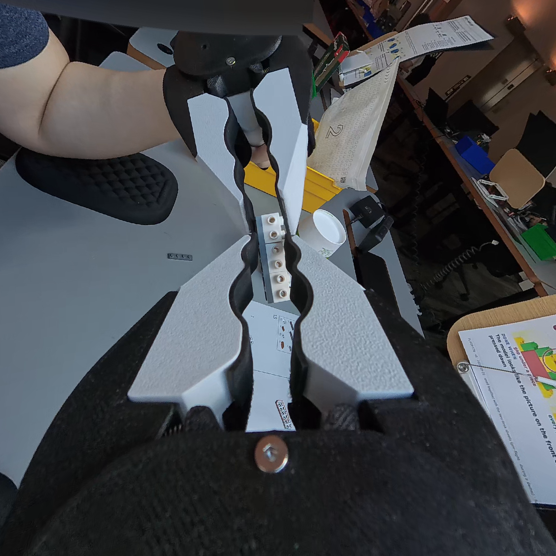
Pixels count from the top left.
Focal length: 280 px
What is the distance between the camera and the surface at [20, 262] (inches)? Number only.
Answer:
11.4
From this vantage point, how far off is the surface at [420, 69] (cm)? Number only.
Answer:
374.9
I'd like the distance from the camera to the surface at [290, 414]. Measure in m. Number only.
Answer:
0.364
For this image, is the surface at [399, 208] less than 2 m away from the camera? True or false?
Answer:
False.
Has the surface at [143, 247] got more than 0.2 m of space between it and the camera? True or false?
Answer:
True.
